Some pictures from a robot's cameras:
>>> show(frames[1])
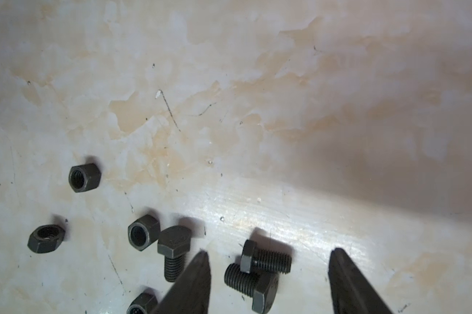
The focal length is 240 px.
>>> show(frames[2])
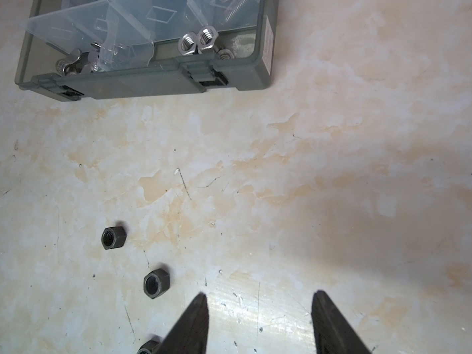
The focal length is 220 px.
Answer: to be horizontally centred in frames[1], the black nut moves right.
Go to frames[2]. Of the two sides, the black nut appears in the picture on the left.
